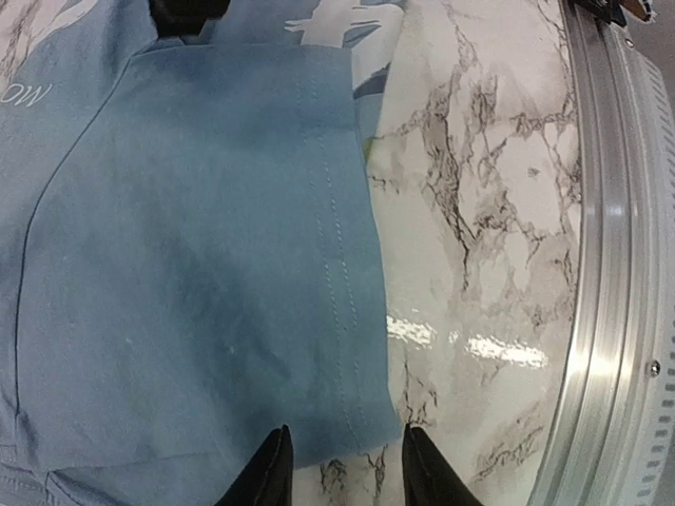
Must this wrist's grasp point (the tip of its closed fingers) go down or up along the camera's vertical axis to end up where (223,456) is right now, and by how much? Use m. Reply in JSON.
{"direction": "down", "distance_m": 0.026}

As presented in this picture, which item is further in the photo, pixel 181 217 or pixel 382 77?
pixel 382 77

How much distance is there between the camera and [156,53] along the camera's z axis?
0.442 ft

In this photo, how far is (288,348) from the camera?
0.13 meters

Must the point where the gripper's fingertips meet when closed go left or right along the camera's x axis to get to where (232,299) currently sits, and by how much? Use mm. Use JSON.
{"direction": "left", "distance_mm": 43}

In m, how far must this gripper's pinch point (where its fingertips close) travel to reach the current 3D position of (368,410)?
0.04

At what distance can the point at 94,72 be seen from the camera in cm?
13.7

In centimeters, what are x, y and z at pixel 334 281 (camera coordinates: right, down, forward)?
(-0.4, 0.8, 13.8)

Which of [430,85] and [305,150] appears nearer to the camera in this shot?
[305,150]

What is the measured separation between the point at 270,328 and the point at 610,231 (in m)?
0.19

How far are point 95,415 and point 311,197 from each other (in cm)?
13.3

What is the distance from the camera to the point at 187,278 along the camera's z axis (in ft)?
0.42

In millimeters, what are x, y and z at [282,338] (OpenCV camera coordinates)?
(-23, 30, 131)

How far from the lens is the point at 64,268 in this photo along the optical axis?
124mm

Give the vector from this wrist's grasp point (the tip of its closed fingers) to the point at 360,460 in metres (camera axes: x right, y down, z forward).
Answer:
(0.006, 0.030, 0.039)

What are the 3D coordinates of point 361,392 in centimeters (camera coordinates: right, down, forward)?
(0.7, 5.3, 13.6)

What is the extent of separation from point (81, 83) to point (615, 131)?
324 millimetres

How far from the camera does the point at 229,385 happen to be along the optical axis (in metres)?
0.13

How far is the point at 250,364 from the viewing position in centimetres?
12.8

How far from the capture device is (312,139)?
143mm

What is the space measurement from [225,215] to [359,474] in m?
0.12

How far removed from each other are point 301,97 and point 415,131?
0.06m

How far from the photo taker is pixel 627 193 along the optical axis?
17.3 cm

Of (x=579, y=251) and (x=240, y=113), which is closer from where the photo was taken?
(x=240, y=113)

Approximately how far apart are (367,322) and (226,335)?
2.18 inches
